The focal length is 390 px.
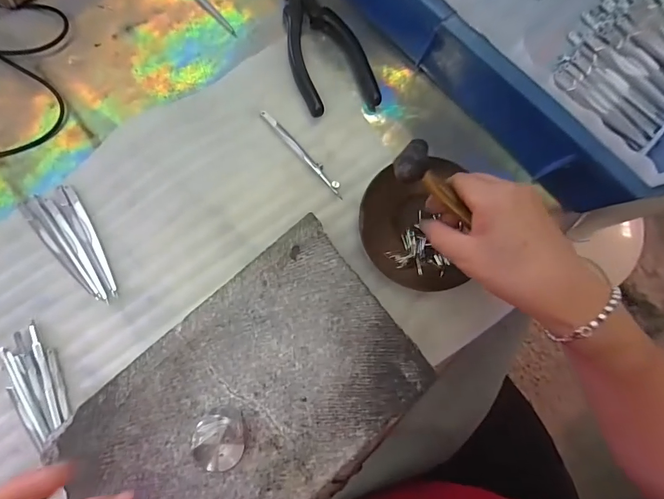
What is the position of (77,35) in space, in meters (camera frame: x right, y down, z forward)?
(-0.242, -0.202, 0.346)

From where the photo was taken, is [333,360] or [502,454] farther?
[502,454]

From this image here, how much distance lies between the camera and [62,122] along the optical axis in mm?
331

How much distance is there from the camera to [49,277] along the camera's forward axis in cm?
31.2

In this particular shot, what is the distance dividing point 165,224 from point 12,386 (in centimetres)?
17.9

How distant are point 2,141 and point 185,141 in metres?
0.165

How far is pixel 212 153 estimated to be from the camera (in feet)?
1.114

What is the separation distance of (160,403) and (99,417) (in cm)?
4.2

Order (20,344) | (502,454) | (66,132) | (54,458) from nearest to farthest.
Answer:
(54,458), (20,344), (66,132), (502,454)

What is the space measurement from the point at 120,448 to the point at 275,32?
0.372 m

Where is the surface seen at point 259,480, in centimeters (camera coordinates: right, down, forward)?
(-5.1, 15.8, 26.3)

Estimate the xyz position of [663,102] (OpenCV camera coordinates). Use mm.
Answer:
(304, -136, 388)

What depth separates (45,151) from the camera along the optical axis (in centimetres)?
32.6

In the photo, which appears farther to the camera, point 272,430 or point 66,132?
point 66,132

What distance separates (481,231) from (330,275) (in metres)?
0.109

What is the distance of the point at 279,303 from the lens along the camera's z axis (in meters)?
0.279

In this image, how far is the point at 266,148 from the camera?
34.9 cm

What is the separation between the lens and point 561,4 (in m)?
0.415

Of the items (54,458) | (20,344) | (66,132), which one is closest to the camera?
(54,458)

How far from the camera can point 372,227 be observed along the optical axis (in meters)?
0.345

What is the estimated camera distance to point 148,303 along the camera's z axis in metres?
0.319

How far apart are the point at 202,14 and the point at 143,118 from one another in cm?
11.9
